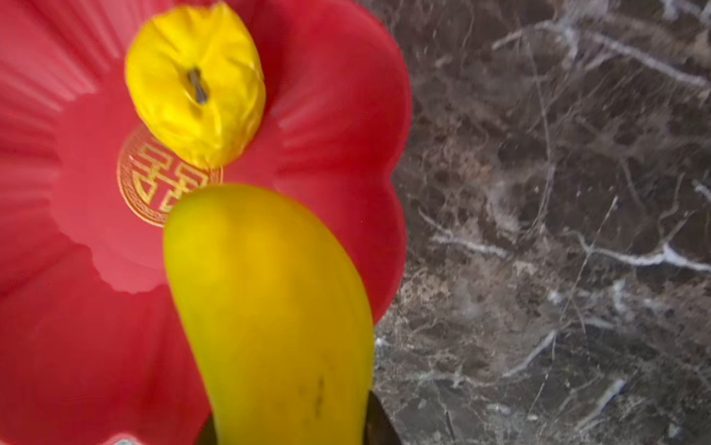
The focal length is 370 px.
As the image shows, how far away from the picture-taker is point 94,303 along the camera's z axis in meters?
0.18

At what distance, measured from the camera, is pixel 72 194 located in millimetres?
185

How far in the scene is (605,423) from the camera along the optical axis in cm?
26.6

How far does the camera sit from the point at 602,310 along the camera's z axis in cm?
26.4

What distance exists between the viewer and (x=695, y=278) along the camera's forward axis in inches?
10.96

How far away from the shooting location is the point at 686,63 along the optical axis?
273 millimetres

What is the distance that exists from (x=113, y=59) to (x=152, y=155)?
0.06m

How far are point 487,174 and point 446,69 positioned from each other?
0.216 ft

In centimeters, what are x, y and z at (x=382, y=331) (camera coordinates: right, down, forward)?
(1.4, 6.0, 23.2)

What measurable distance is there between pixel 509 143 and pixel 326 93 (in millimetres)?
124

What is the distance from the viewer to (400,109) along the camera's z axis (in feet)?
0.58

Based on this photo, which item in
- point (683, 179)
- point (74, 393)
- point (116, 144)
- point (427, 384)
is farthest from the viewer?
point (683, 179)

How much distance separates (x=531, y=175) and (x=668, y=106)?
0.10m

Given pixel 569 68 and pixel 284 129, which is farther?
pixel 569 68

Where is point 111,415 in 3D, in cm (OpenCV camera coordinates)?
(-11.9, 8.8, 17.0)

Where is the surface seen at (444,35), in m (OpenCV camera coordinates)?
(0.053, -0.109, 0.235)

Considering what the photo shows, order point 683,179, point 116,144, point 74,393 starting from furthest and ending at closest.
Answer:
1. point 683,179
2. point 116,144
3. point 74,393

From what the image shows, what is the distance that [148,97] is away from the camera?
0.14m

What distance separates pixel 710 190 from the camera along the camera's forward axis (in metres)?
0.28

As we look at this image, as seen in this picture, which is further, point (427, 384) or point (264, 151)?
point (427, 384)

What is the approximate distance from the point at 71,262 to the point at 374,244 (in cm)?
16.5

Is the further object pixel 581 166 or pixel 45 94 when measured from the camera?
pixel 581 166
